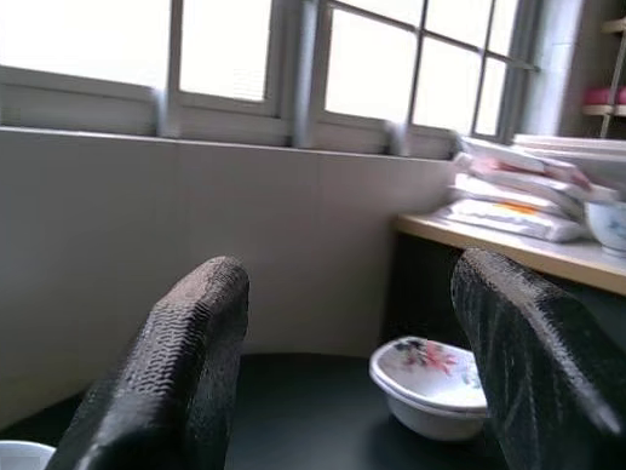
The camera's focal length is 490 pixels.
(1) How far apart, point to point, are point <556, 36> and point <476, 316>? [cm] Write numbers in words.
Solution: one hundred twenty centimetres
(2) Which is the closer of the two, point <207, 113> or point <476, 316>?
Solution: point <476, 316>
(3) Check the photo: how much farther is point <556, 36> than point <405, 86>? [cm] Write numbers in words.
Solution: twenty-one centimetres
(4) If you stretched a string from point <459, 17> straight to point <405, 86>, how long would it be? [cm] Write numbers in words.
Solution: twenty-one centimetres
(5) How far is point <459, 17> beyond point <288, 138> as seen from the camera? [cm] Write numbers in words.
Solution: nineteen centimetres
